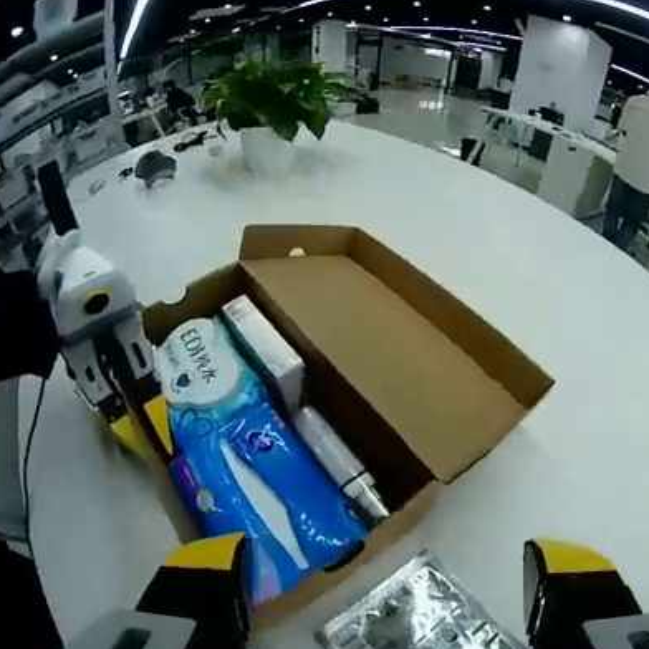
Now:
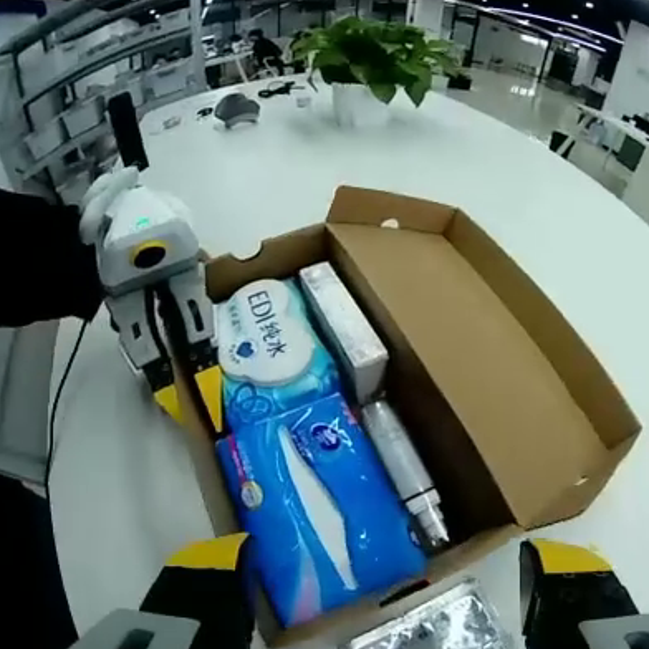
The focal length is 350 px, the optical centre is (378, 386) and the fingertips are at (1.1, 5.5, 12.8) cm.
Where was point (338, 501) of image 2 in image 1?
[279, 493]
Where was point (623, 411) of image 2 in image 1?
[535, 373]
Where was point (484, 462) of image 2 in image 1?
[404, 442]
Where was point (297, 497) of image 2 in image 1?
[243, 496]
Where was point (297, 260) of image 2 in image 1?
[218, 298]
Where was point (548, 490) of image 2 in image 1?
[465, 449]
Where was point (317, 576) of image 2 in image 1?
[272, 562]
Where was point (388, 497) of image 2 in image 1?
[325, 485]
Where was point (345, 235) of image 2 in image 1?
[256, 269]
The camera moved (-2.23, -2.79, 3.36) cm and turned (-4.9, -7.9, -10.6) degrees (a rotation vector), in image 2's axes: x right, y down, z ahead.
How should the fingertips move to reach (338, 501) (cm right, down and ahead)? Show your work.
Match in image 1: (279, 493)
Lens distortion: small
Corrected for the turn = (279, 493) rotated by (4.9, 7.9, 10.6) degrees = (316, 444)
Parallax in y = 444 - 501 = -57 px
Pixels from centre = 444 - 386 = 58 px
Depth = (focal length * move down - pixels from centre * move ahead) / parallax = (350 * (-2.79) - 58 * 3.36) / (-57) = (-976.5 - 194.88) / (-57) = -1171.38 / (-57) = 20.6 cm
Right of the camera: about -2.4 cm
Down from the camera: about 7.0 cm
From the fingertips = (right, down, depth) - fingertips = (-2.4, 7.0, 20.6) - (1.1, 5.5, 12.8) = (-3.5, 1.5, 7.8) cm
Between the fingers? no
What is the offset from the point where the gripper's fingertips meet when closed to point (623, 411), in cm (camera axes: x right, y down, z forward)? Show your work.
Match in image 1: (535, 373)
Lens distortion: too large to triangulate
Estimated depth: about 24.5 cm
Right of the camera: about 21.0 cm
Down from the camera: about 2.1 cm
From the fingertips = (right, down, depth) - fingertips = (21.0, 2.1, 24.5) - (1.1, 5.5, 12.8) = (19.9, -3.4, 11.7) cm
Between the fingers? no
